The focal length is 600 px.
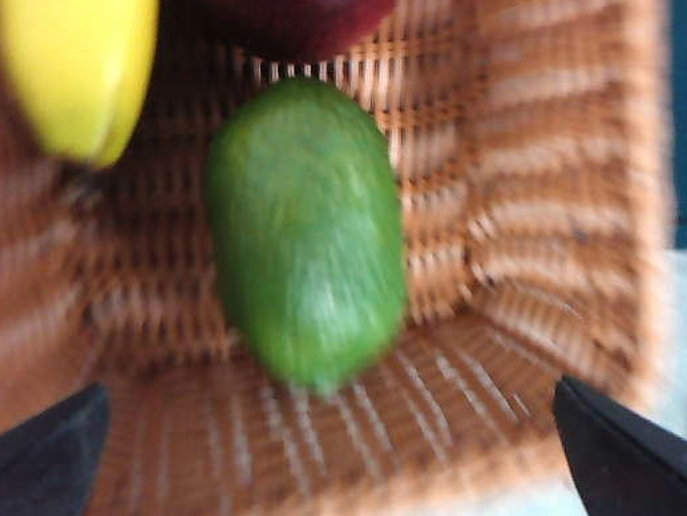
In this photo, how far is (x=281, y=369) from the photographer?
16.6 centimetres

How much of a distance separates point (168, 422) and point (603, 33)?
16.8 centimetres

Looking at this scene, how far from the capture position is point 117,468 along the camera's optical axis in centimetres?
16.5

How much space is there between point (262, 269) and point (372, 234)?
0.031m

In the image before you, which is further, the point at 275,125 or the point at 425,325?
the point at 425,325

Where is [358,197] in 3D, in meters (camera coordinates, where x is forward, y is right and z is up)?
(0.158, 0.004, 0.016)

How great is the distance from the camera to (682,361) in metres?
0.269

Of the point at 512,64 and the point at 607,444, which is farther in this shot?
the point at 512,64

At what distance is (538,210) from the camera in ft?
0.628

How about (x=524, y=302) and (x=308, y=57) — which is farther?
(x=524, y=302)

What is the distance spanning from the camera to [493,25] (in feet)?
0.637

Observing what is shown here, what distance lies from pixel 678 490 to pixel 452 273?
0.453 feet

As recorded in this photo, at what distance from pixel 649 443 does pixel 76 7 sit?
0.504 ft

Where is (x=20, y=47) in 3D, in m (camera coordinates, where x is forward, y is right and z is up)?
(0.147, -0.079, 0.052)

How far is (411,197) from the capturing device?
0.215 m

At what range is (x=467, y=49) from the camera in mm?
203

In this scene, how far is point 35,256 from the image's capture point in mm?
171

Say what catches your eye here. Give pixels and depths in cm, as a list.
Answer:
- yellow banana (79, 37): 14.9 cm
- avocado (307, 233): 15.5 cm
- wicker basket (538, 198): 19.1 cm
